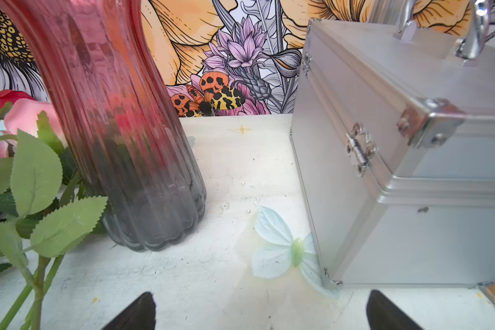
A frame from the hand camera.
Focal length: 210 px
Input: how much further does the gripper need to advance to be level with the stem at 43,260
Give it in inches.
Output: 2.4 in forward.
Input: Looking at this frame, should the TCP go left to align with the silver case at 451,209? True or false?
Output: False.
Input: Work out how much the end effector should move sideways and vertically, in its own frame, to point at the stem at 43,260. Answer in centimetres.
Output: It's 17.6 cm to the left and 4.3 cm down in the gripper's frame.
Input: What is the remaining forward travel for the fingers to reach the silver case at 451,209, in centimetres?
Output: Approximately 4.2 cm.
